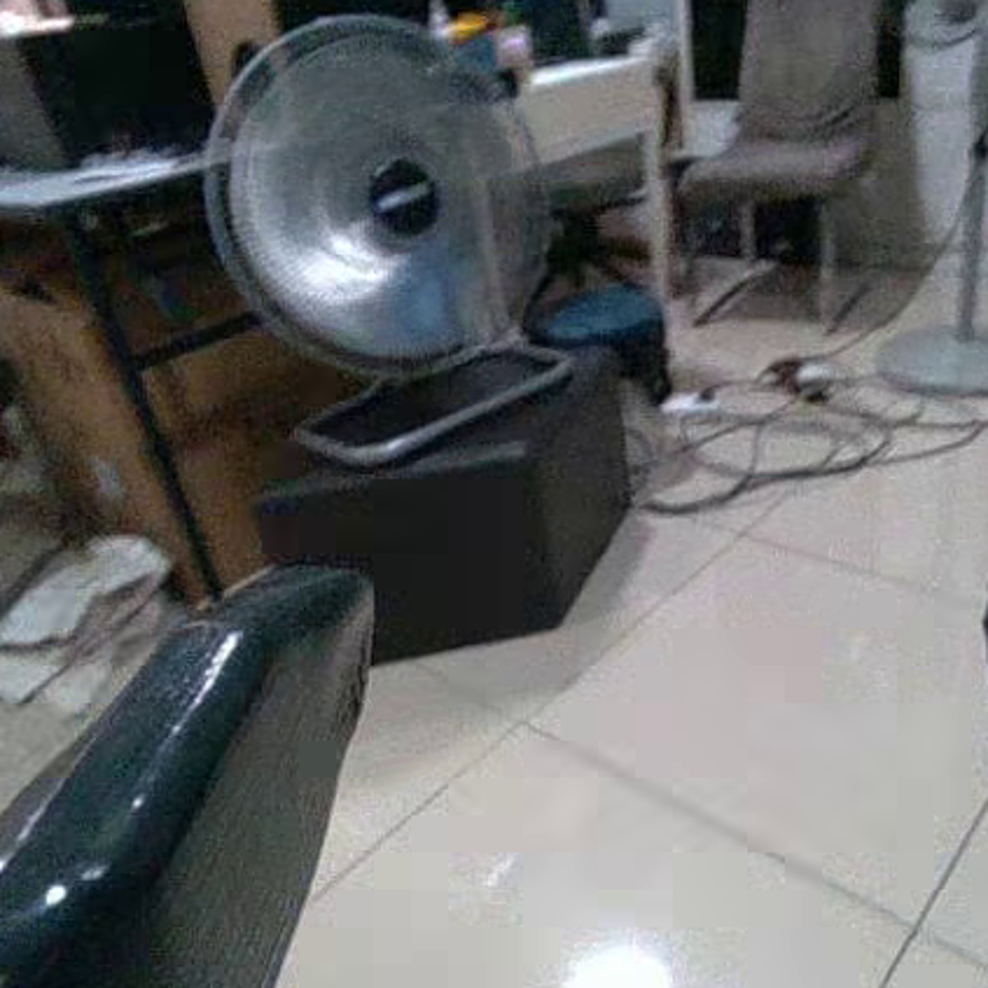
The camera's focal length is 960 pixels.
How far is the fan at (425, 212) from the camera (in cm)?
126.6
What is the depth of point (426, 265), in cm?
122.2
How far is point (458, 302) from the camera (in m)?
1.250
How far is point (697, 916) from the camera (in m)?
0.951
